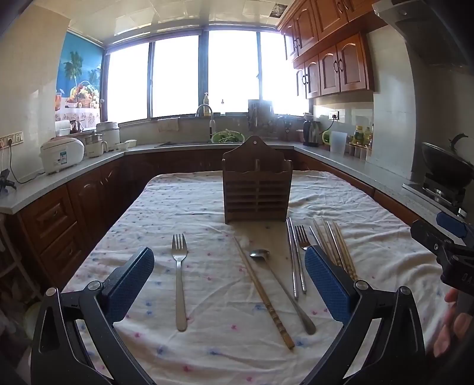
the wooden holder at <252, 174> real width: 14.3 centimetres.
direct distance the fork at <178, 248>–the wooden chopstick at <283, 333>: 22.7 centimetres.
